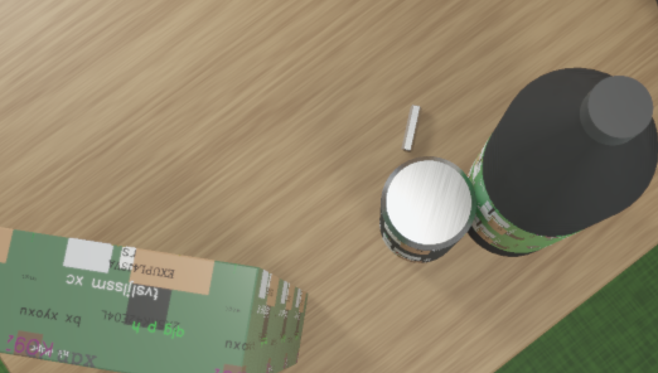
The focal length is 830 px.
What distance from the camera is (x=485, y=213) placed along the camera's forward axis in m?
0.573

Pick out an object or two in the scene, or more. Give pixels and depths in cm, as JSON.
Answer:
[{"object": "can", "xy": [426, 208], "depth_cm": 57.1}, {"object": "box", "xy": [76, 301], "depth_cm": 38.8}, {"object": "bottle", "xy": [562, 160], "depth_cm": 42.4}]

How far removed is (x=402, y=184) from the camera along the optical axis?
1.885 ft

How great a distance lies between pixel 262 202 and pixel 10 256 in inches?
12.70

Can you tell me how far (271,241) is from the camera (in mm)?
696

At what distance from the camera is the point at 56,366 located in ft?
2.256

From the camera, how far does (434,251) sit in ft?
1.900

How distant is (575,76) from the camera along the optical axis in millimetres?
447

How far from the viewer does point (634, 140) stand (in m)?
0.410

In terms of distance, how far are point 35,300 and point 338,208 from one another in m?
0.342

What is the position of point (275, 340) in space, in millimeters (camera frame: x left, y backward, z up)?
(32, -498, -92)

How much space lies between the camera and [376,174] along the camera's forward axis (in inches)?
27.58

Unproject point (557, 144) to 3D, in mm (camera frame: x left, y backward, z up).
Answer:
(-116, -422, 21)
